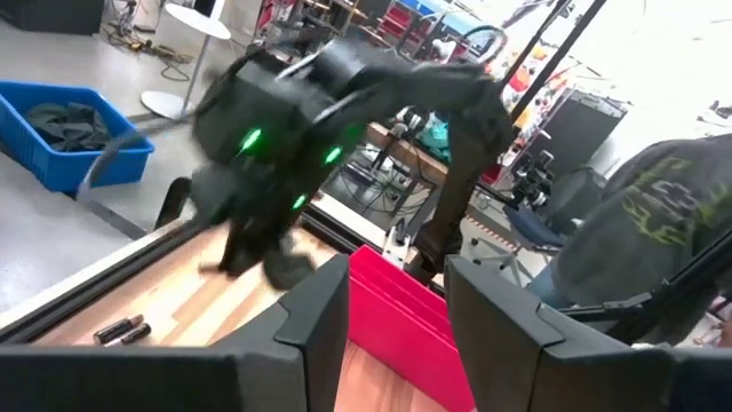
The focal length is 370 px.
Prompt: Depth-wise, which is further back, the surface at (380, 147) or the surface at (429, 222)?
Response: the surface at (380, 147)

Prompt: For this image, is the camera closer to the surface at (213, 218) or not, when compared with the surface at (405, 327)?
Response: yes

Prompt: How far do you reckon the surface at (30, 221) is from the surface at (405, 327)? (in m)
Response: 1.65m

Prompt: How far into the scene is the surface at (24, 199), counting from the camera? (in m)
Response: 1.49m

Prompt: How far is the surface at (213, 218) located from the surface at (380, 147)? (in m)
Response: 1.48m

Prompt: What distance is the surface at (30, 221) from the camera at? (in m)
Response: 1.43m

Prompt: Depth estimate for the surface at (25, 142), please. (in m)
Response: 1.56m

